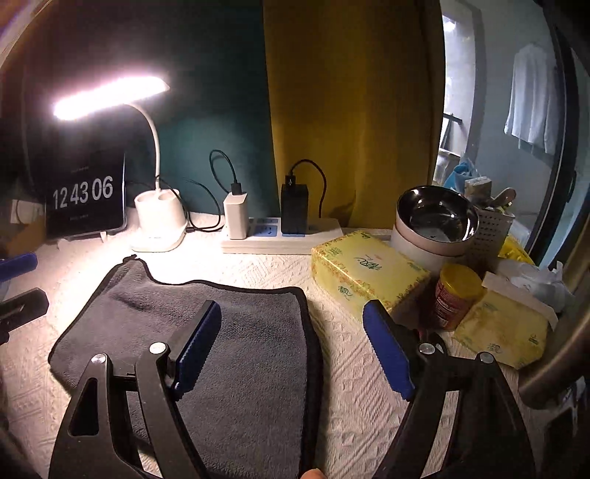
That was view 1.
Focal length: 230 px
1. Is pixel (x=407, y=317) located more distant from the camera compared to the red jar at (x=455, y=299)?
yes
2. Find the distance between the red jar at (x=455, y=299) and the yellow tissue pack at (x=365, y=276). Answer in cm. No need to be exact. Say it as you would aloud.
eleven centimetres
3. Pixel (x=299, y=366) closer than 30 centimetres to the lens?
yes
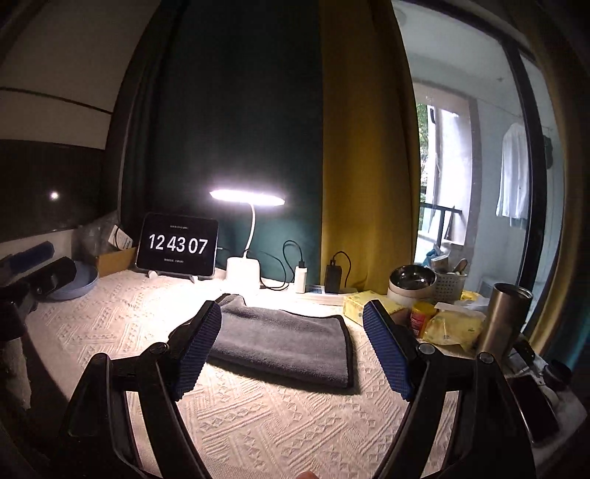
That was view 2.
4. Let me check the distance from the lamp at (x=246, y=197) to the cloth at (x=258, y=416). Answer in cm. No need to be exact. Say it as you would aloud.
forty-one centimetres
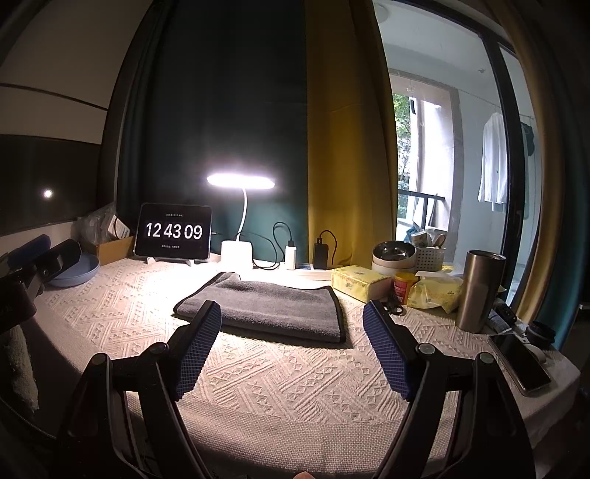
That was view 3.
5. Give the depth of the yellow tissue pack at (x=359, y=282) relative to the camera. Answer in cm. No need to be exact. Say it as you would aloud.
forty-eight centimetres
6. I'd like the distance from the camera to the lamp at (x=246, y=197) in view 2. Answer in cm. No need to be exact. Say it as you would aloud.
forty-eight centimetres
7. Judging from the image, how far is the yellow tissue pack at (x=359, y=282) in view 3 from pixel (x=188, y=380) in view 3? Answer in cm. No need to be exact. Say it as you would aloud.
forty-six centimetres
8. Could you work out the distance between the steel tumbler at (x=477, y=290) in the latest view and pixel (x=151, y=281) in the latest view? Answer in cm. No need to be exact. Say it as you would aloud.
seventy centimetres
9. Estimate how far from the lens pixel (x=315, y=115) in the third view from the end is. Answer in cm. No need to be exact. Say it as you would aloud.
thirty centimetres
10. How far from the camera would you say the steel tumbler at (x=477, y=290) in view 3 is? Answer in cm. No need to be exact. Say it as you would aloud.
thirty centimetres
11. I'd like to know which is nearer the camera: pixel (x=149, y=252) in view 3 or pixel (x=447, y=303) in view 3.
pixel (x=447, y=303) in view 3
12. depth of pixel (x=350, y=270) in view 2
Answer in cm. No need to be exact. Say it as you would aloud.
sixty-one centimetres
